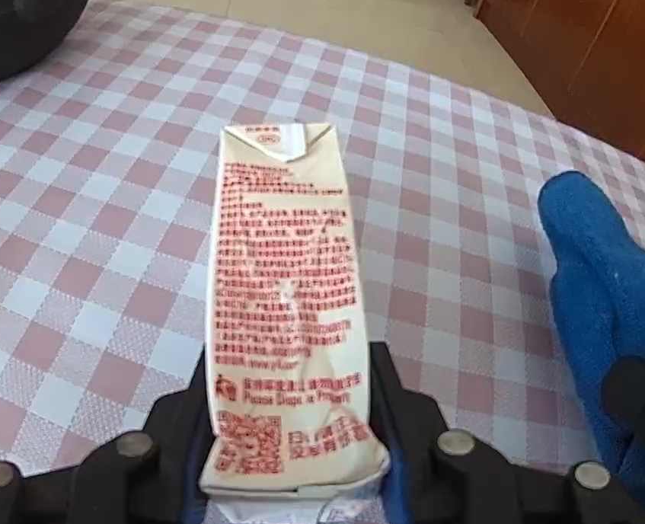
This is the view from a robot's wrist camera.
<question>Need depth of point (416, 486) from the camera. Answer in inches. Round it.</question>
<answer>3 inches</answer>
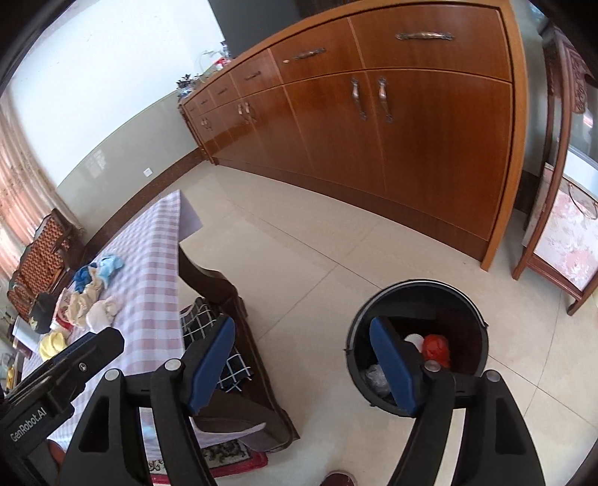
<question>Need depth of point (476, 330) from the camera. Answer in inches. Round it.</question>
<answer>12 inches</answer>
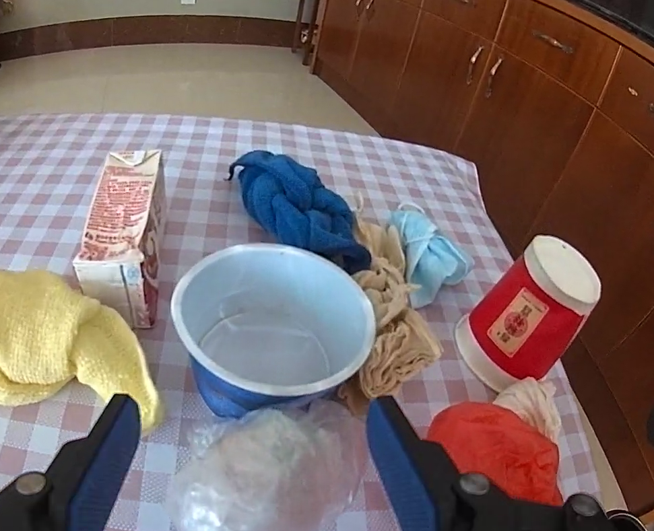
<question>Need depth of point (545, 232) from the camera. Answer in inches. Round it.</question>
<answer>38 inches</answer>
